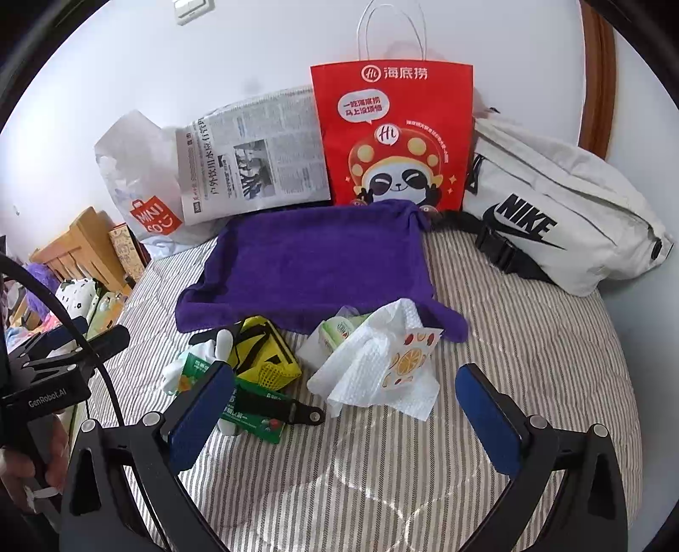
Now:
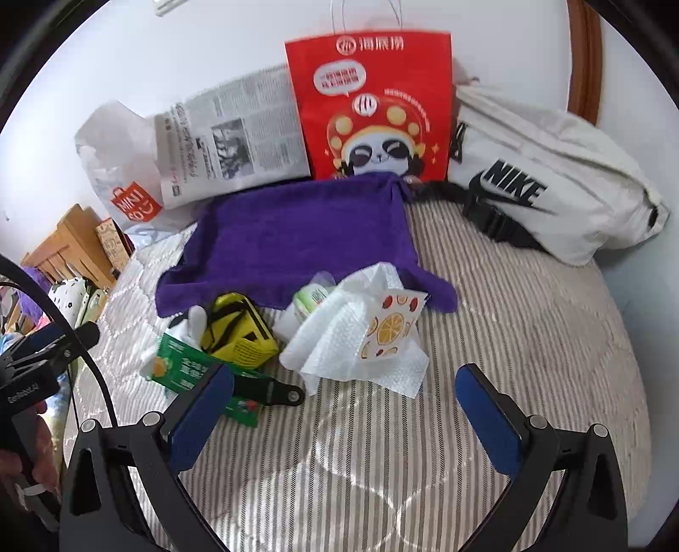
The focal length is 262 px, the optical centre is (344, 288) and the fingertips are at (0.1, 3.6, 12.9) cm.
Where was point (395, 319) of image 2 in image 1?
[414, 353]
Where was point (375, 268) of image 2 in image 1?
[396, 304]
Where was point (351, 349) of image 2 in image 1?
[374, 380]
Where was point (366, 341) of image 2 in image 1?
[387, 373]
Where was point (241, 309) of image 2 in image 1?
[264, 332]
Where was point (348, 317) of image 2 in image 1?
[373, 351]
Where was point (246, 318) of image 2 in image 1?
[269, 341]
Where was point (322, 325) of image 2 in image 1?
[348, 357]
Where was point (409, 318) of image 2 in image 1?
[426, 351]
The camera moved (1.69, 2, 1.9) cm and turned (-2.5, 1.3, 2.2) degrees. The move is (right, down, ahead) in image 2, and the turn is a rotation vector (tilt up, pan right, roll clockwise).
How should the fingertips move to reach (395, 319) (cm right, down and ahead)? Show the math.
Same point in image 1: (414, 353)
Lens distortion: too large to triangulate
Depth ≈ 19.8 cm
Right of the camera = (x - centre x) × depth / focal length = (395 - 344) × 19.8 / 262 = 3.9 cm
Down from the camera = (y - centre y) × depth / focal length = (319 - 288) × 19.8 / 262 = 2.3 cm
Offset = (right, down, depth) - fingertips = (3.9, 2.3, 19.8) - (0.1, 3.6, 12.9) = (3.8, -1.3, 6.9) cm
Would the fingertips close on that exact spot? no
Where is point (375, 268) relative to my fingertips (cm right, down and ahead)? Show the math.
Same point in image 1: (396, 304)
Lens distortion: small
Corrected for the turn = (396, 304) rotated by (2.5, -1.3, -2.2) degrees = (390, 291)
Parallax in y = 291 - 268 = 23 px
Pixels from centre = 291 - 288 = 3 px
Depth = (focal length × move down - pixels from centre × move ahead) / parallax = (262 × 2 - 3 × 1.9) / 23 = (524 - 5.7) / 23 = 518.3 / 23 = 22.5 cm
Right of the camera = (x - centre x) × depth / focal length = (375 - 344) × 22.5 / 262 = 2.7 cm
Down from the camera = (y - centre y) × depth / focal length = (268 - 288) × 22.5 / 262 = -1.7 cm
Offset = (right, down, depth) - fingertips = (2.7, -1.7, 22.5) - (0.1, 3.6, 12.9) = (2.6, -5.3, 9.6) cm
Would the fingertips close on that exact spot? no
